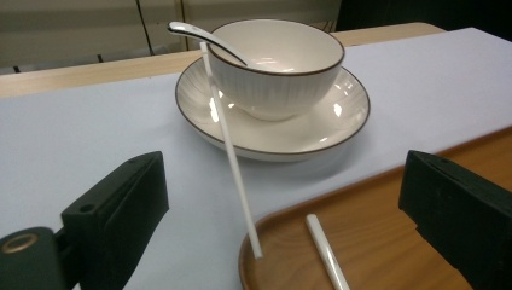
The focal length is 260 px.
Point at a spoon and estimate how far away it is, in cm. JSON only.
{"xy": [180, 28], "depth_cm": 19.9}
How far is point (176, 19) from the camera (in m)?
1.317
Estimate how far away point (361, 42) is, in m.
0.478
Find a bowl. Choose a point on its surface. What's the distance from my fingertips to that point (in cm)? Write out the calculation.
Where the fingertips would meet: at (278, 162), depth ≈ 11.4 cm
Bowl: at (275, 88), depth ≈ 18.9 cm
Forward = object depth - fingertip depth = 18.9 - 11.4 = 7.5 cm
Right of the fingertips ≈ 0.5 cm
Down from the fingertips ≈ -4.8 cm
Distance = sqrt(forward^2 + right^2 + down^2) = sqrt(7.5^2 + 0.5^2 + (-4.8)^2) = 8.9 cm
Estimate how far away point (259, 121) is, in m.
0.250
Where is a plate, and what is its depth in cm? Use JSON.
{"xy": [289, 140], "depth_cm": 23.6}
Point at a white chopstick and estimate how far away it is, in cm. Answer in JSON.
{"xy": [249, 226], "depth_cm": 15.6}
